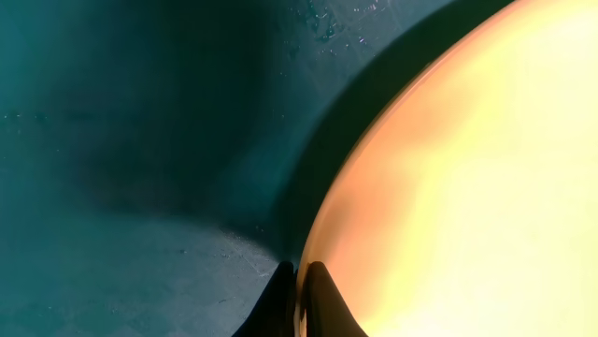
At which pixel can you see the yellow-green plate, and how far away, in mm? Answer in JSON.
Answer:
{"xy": [467, 188], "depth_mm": 102}

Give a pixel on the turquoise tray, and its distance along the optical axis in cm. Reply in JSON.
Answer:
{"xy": [113, 140], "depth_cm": 8.0}

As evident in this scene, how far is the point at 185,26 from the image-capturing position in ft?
0.237

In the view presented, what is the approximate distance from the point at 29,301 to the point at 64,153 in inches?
2.17

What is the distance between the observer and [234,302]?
0.348 feet

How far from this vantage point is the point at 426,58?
83mm

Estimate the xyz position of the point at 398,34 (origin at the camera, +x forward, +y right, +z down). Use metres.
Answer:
(0.079, 0.026, -0.035)

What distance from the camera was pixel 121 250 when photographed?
93 millimetres

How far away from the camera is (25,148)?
0.079 metres

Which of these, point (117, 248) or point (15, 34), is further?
point (117, 248)

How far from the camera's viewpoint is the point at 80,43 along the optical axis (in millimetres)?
71

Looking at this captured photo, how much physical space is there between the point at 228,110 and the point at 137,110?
0.076 ft

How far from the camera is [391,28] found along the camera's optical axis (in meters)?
0.078

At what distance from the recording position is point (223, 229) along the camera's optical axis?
0.094 metres

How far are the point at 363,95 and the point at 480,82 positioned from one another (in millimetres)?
37

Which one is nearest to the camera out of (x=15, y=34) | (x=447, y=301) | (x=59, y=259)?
(x=15, y=34)

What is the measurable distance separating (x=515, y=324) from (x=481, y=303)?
0.022 meters

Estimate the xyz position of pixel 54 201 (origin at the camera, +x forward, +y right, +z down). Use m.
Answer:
(0.085, -0.070, 0.009)

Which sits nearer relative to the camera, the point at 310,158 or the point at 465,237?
the point at 310,158
